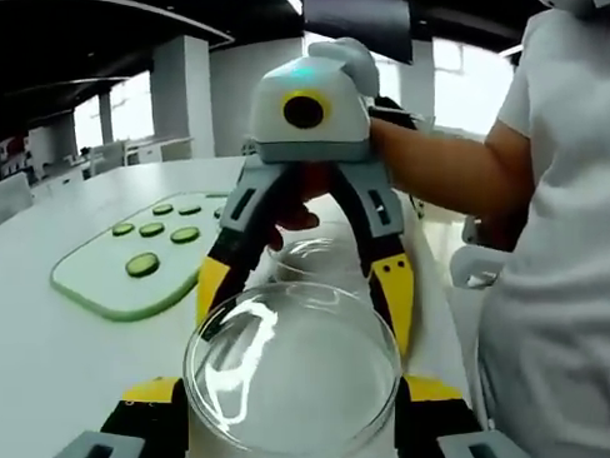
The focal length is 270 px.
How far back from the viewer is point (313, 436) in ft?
0.272

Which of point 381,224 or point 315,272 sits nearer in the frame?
point 381,224

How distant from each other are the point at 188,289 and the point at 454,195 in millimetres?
280

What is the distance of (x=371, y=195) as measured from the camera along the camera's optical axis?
0.531ft

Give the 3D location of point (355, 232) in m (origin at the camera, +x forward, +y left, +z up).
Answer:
(0.170, -0.033, -0.002)

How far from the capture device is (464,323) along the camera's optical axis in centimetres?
28.3

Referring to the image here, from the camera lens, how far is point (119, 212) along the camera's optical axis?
1.219ft

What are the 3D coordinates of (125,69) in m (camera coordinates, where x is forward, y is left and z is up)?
(3.848, 3.673, 3.488)

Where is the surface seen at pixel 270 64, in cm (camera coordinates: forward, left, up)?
(411.0, 57.5, 300.5)

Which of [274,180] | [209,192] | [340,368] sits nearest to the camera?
[340,368]

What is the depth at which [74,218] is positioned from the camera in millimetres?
364

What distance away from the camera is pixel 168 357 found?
0.125m

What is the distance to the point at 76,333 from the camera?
0.127 metres

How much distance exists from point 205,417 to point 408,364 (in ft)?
0.351

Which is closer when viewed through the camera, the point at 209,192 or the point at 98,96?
the point at 209,192

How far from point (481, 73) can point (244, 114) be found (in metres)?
4.434

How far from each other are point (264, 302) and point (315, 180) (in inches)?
3.94

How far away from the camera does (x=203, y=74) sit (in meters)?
3.813

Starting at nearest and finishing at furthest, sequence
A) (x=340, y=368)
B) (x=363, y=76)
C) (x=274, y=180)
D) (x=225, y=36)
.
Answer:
(x=340, y=368) < (x=363, y=76) < (x=274, y=180) < (x=225, y=36)

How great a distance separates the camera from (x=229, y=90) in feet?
14.556

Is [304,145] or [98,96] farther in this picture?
[98,96]

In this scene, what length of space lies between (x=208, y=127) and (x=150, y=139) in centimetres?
109.2

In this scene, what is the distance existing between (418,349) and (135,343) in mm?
176
